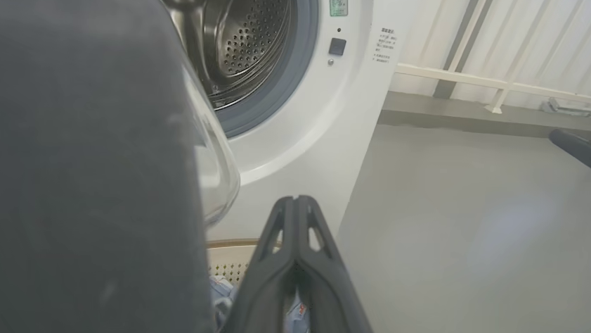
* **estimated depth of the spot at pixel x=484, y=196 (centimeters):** 107.8
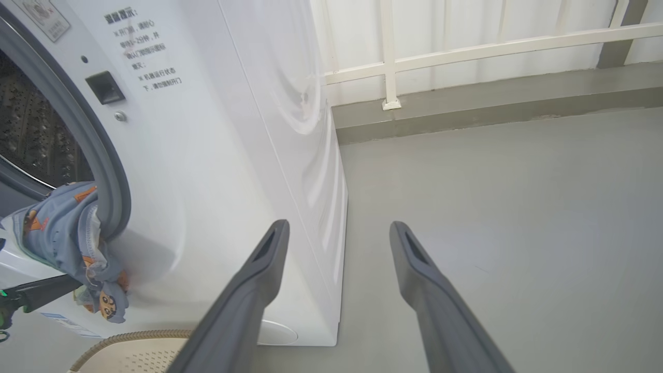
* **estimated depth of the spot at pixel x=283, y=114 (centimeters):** 27.6
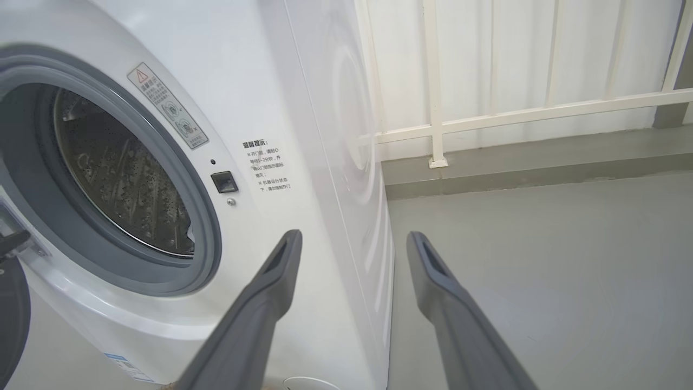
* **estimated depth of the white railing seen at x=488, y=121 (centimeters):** 91.5
